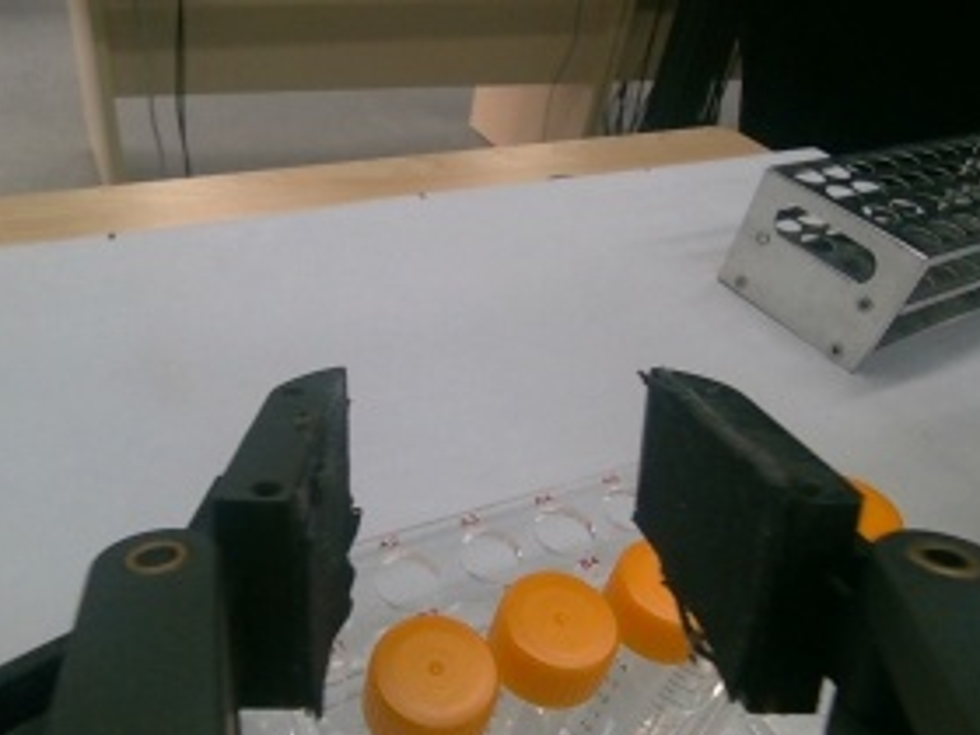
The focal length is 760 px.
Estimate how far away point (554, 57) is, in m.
1.73
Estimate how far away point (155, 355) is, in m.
0.35
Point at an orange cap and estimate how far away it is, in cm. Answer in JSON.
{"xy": [432, 673], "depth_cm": 11.8}
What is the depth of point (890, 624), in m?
0.06
